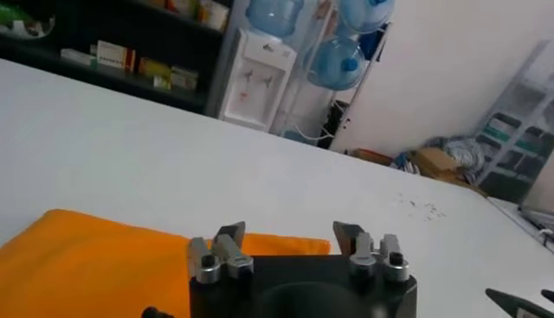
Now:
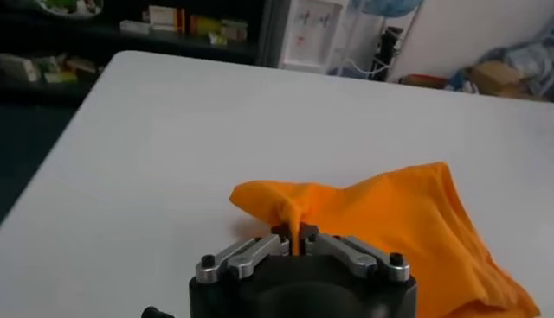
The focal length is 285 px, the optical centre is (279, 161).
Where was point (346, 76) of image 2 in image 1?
[294, 139]
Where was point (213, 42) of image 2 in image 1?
[156, 85]
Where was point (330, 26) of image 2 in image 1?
[273, 88]
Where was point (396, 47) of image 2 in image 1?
[341, 119]
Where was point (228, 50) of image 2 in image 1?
[170, 94]
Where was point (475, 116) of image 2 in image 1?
[347, 178]
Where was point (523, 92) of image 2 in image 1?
[460, 180]
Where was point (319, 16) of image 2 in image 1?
[263, 78]
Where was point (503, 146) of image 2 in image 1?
[357, 212]
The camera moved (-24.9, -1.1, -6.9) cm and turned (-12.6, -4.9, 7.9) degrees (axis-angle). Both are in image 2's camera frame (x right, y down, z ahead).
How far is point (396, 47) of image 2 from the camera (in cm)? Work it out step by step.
Same point in image 1: (341, 119)
Lens distortion: small
With the camera's turn undone = (341, 119) rotated by (12.6, 4.9, -7.9) degrees = (360, 39)
Parallax in x = 360 - 396 = -36 px
Pixels from centre = 360 - 279 = 81 px
Depth = (focal length * move right - pixels from centre * move ahead) / parallax = (285 * (-24.9) - 81 * (-6.9)) / (-36) = (-7096.5 - (-558.9)) / (-36) = -6537.6 / (-36) = 181.6 cm
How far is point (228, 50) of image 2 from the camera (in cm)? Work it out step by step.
Same point in image 1: (170, 94)
Lens distortion: small
With the camera's turn undone = (170, 94) rotated by (12.6, 4.9, -7.9) degrees = (177, 42)
Parallax in x = 177 - 228 = -51 px
Pixels from centre = 177 - 279 = -102 px
Depth = (focal length * move right - pixels from centre * move ahead) / parallax = (285 * (-24.9) - (-102) * (-6.9)) / (-51) = (-7096.5 - 703.8) / (-51) = -7800.3 / (-51) = 152.9 cm
